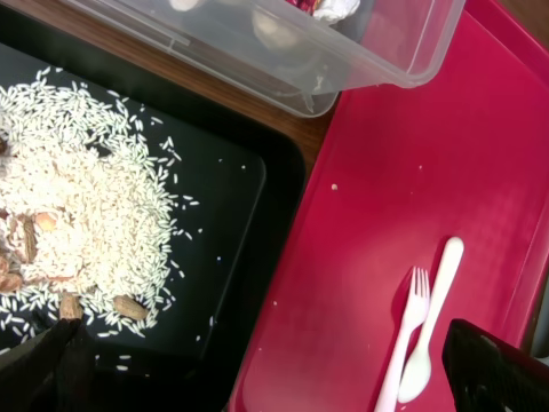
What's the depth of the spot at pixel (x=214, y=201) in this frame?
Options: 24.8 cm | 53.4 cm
24.8 cm
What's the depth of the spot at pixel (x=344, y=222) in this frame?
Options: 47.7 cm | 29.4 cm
29.4 cm
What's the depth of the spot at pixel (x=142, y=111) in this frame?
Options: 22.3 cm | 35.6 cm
22.3 cm
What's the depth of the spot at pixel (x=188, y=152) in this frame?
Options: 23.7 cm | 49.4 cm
23.7 cm
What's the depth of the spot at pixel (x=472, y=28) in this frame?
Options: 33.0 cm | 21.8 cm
33.0 cm
